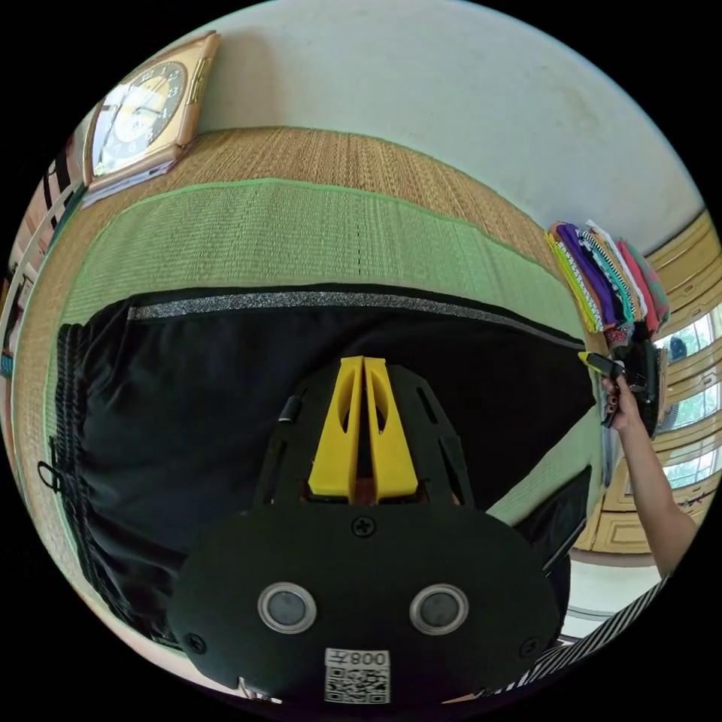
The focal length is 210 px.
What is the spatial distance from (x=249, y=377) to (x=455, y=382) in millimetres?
213

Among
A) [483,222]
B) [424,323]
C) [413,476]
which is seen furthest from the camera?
[483,222]

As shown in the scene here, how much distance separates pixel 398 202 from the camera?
11.07 inches

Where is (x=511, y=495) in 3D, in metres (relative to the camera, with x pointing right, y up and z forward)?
(0.213, -0.185, 0.231)

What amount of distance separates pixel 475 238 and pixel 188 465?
527 mm

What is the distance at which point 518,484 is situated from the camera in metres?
0.239

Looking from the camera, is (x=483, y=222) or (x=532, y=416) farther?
(x=483, y=222)

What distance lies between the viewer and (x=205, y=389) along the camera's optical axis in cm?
15.3

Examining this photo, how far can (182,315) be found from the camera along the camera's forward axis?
6.17 inches

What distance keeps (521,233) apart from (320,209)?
1.939ft

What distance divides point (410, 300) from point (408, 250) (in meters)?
0.089

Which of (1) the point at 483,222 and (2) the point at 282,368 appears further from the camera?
(1) the point at 483,222

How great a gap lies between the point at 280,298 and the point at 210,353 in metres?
0.084

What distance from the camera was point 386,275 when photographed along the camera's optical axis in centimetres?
23.8

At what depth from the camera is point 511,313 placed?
296 millimetres

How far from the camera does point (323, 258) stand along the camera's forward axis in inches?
8.56

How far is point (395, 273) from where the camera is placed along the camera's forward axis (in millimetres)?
242

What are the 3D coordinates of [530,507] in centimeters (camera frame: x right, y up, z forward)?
(27.6, -23.1, 24.0)

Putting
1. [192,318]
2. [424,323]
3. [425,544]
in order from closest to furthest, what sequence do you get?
[425,544]
[192,318]
[424,323]

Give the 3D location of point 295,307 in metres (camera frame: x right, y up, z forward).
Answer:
(-0.066, 0.058, 0.191)

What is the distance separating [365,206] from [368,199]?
21 millimetres

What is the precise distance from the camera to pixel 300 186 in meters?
0.233

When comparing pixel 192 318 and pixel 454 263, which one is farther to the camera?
pixel 454 263
